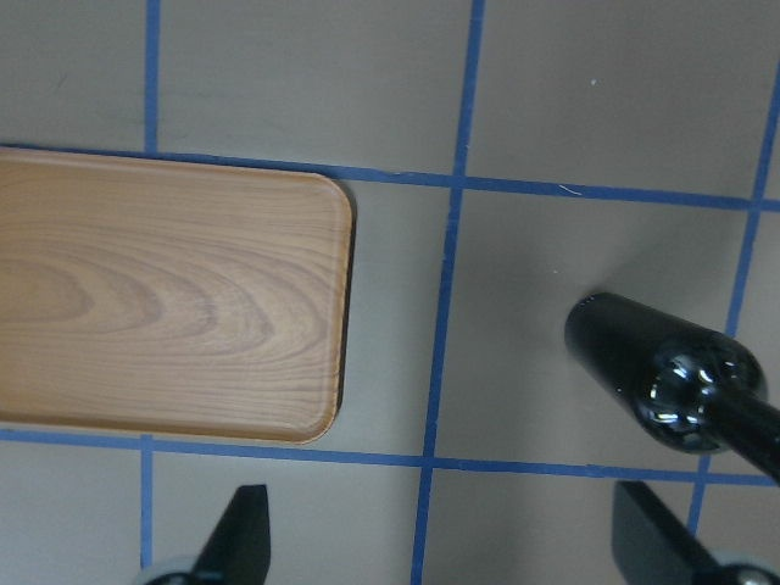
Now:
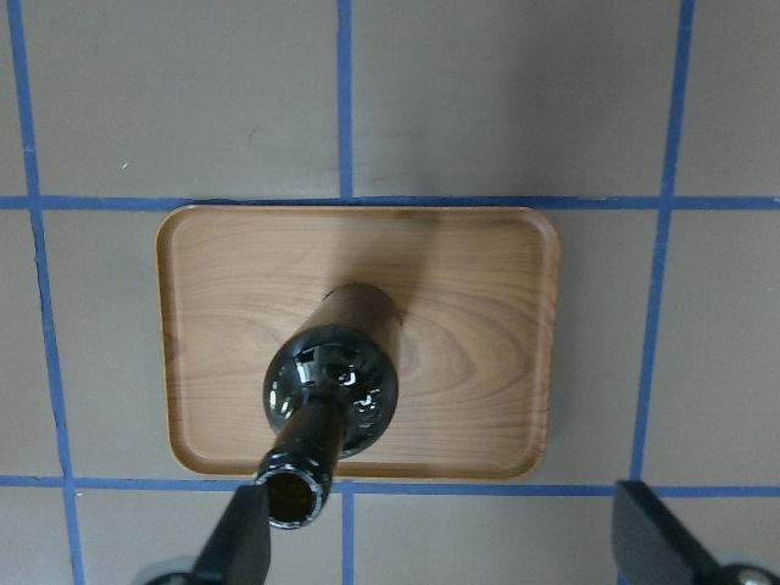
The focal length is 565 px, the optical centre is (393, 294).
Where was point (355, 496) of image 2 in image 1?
[153, 454]
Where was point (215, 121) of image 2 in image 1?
[23, 67]
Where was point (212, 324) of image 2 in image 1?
[13, 269]
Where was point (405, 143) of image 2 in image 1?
[208, 103]
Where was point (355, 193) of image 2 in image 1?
[159, 148]
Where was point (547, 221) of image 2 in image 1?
[343, 190]
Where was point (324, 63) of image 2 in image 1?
[132, 20]
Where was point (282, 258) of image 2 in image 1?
[84, 208]
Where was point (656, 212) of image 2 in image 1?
[448, 190]
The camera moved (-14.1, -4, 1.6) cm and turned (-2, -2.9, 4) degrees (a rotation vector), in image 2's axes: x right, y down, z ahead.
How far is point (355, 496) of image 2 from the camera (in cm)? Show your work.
In image 1: (153, 454)
Lens distortion: small
Without the rotation = (153, 454) rotated by (2, 2.9, -4) degrees = (199, 445)
Shift in x = 199 - 355 = -156 px
Pixels from centre = 199 - 393 = -194 px
Depth = (focal length · move right - pixels from centre · move ahead) / shift = (565 · (-14.1) - (-194) · 1.6) / (-156) = (-7966.5 - (-310.4)) / (-156) = -7656.1 / (-156) = 49.1 cm
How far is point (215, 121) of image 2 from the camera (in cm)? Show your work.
In image 1: (23, 67)
Lens distortion: small
Without the rotation = (23, 67) rotated by (2, 2.9, -4) degrees = (43, 77)
Shift in x = 43 - 215 = -172 px
Pixels from centre = 43 - 393 = -350 px
Depth = (focal length · move right - pixels from centre · move ahead) / shift = (565 · (-14.1) - (-350) · 1.6) / (-172) = (-7966.5 - (-560)) / (-172) = -7406.5 / (-172) = 43.1 cm
